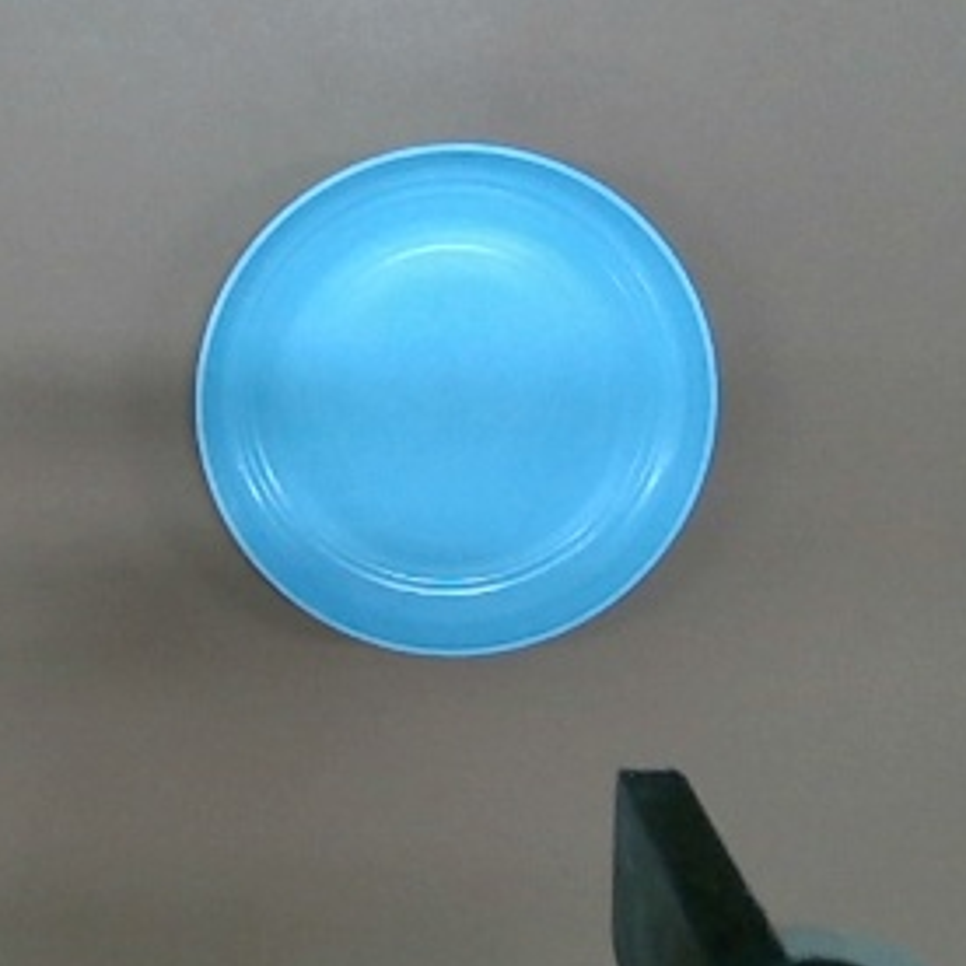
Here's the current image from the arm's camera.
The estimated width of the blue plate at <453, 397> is 19.7cm.
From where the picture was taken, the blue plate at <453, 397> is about 53.3cm away.
